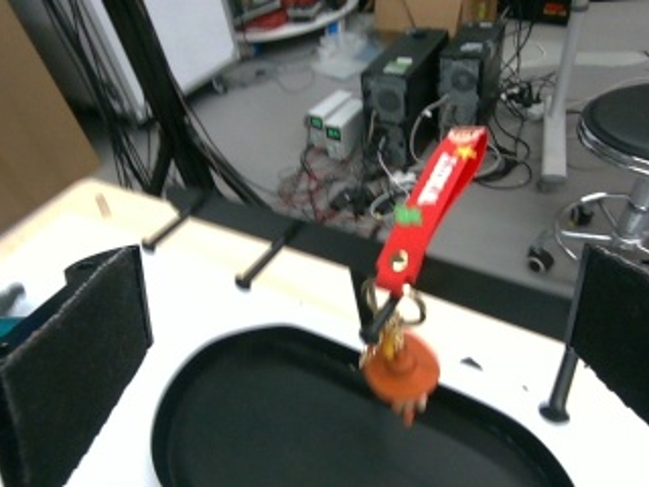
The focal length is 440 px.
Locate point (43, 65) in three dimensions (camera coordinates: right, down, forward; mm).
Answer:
(-1085, -686, 1653)

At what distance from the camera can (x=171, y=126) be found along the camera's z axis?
1.37 meters

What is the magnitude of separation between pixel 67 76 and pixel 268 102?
89.3 centimetres

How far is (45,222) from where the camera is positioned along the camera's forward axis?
0.62m

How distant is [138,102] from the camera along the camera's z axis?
6.497 ft

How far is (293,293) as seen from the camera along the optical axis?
43.7 cm

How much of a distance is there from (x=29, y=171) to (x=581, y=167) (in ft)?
6.70

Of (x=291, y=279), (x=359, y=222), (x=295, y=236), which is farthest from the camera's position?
(x=359, y=222)

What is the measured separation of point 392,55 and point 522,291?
147.4cm

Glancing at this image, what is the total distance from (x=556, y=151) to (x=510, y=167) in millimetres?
146

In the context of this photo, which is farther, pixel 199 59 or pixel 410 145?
pixel 199 59

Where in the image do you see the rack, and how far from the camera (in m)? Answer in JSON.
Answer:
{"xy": [372, 327], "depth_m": 0.171}

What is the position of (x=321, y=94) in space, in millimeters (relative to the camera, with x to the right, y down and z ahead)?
(-16, -735, 2169)

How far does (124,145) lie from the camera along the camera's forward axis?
1.21 meters

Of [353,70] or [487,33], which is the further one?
[353,70]

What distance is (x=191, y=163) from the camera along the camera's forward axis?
58.07 inches

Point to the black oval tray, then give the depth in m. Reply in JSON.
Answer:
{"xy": [185, 404], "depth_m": 0.360}

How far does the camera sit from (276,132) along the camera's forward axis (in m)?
1.97

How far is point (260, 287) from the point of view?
446 millimetres

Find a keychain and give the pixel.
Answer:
[412, 295]
